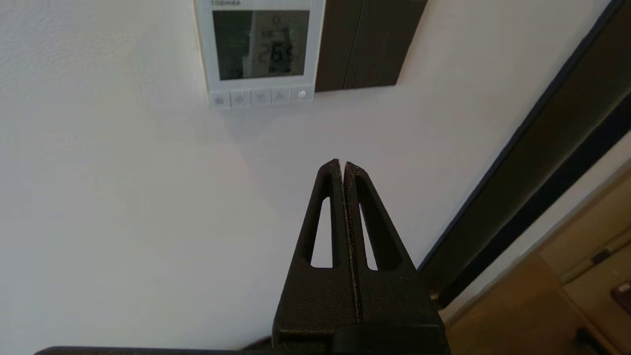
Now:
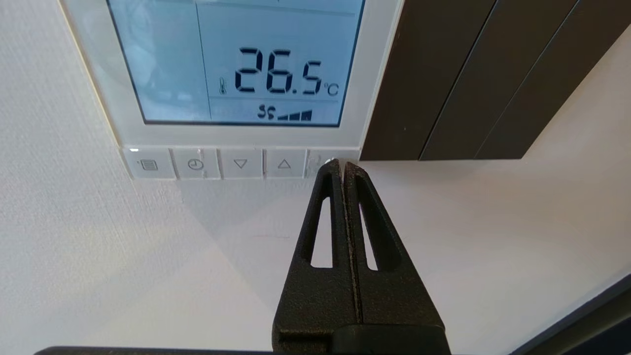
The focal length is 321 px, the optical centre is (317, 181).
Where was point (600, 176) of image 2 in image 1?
[445, 92]
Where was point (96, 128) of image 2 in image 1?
[197, 82]
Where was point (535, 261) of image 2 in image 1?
[428, 152]
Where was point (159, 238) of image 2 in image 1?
[216, 145]
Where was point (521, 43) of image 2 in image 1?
[377, 30]
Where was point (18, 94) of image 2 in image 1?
[168, 68]
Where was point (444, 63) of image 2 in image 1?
[347, 41]
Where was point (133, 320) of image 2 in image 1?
[192, 210]
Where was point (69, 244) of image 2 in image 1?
[169, 151]
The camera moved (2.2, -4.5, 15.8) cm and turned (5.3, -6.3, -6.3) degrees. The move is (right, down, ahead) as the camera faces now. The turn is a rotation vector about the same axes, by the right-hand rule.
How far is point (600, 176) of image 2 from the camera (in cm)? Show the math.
In image 1: (445, 92)
Lens distortion: small
With the camera's turn undone = (445, 92) rotated by (-5.3, 6.3, 6.3) degrees = (493, 136)
Parallax in x = 493 - 600 = -107 px
Pixels from centre = 493 - 317 = 176 px
Depth = (focal length · move right - pixels from centre · move ahead) / parallax = (321 · 2.2 - 176 · 15.8) / (-107) = (706.2 - 2780.8) / (-107) = -2074.6 / (-107) = 19.4 cm
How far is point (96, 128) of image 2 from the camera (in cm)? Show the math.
In image 1: (197, 82)
Lens distortion: small
With the camera's turn undone = (197, 82) rotated by (-5.3, 6.3, 6.3) degrees = (247, 106)
Parallax in x = 247 - 96 = 151 px
Pixels from centre = 247 - 317 = -70 px
Depth = (focal length · move right - pixels from centre · move ahead) / parallax = (321 · 2.2 - (-70) · 15.8) / 151 = (706.2 - (-1106)) / 151 = 1812.2 / 151 = 12.0 cm
